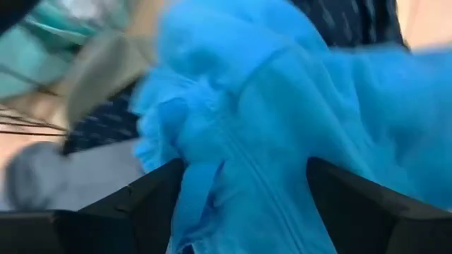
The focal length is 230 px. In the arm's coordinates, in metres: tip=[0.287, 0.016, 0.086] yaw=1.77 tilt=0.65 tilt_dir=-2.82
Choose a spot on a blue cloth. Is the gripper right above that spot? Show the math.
Blue cloth: pixel (268, 121)
Where the gripper would land: (248, 169)
Offset right in the picture ≈ 0.009 m
Offset up in the picture ≈ 0.021 m
Picture right, in the arm's axes = (cos(yaw), sin(yaw)) = (cos(1.77), sin(1.77)) = (-0.198, 0.980)
Picture up, in the arm's axes = (-sin(yaw), cos(yaw)) = (-0.980, -0.198)
Move = offset right × picture right + offset up × picture up = 0.009 × (-0.198, 0.980) + 0.021 × (-0.980, -0.198) = (-0.022, 0.005) m
New position = tip + move = (0.287, 0.016) + (-0.022, 0.005) = (0.265, 0.021) m
Length of the move = √((-0.022)² + 0.005²) = 0.023 m
Lined up (within 0.02 m)? 0.023 ≥ 0.02, so no
